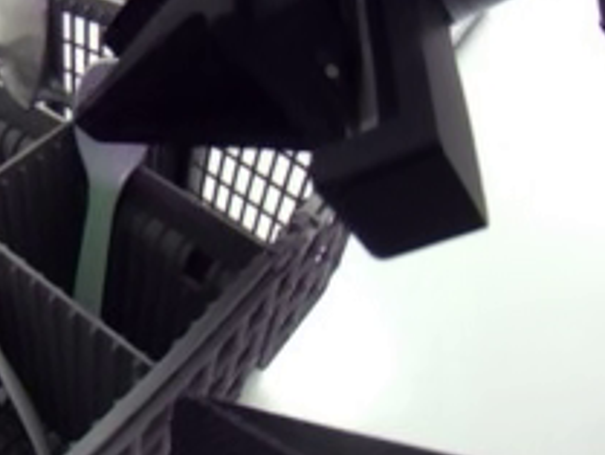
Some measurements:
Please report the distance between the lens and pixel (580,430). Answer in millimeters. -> 310
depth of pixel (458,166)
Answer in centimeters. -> 8.6
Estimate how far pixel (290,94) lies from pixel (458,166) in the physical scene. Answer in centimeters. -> 4.3
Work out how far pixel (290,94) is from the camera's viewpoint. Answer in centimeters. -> 11.9
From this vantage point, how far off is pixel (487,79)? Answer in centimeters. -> 50.1
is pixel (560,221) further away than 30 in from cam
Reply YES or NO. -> NO
